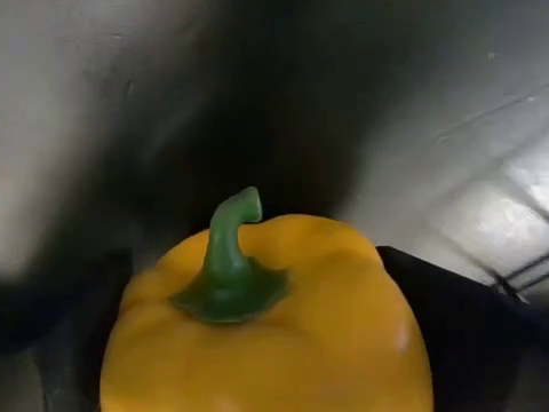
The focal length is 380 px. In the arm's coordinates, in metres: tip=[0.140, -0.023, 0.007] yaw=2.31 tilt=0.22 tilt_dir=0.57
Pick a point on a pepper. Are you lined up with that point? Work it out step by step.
Pepper: at (276, 331)
Where the gripper would land: (261, 231)
Offset right in the picture ≈ -0.001 m
Offset up in the picture ≈ 0.017 m, after correcting for the viewing angle (in raw pixels, the point is below the landing spot)
Picture right, in the arm's axes = (cos(yaw), sin(yaw)) = (cos(2.31), sin(2.31)) = (-0.674, 0.739)
Picture up, in the arm's axes = (-sin(yaw), cos(yaw)) = (-0.739, -0.674)
Move = offset right × picture right + offset up × picture up = -0.001 × (-0.674, 0.739) + 0.017 × (-0.739, -0.674) = (-0.012, -0.012) m
Goal = tip + move = (0.140, -0.023) + (-0.012, -0.012) = (0.128, -0.035) m
Distance to move = √((-0.012)² + (-0.012)²) = 0.017 m
Lined up (within 0.02 m)? 0.017 < 0.02, so yes
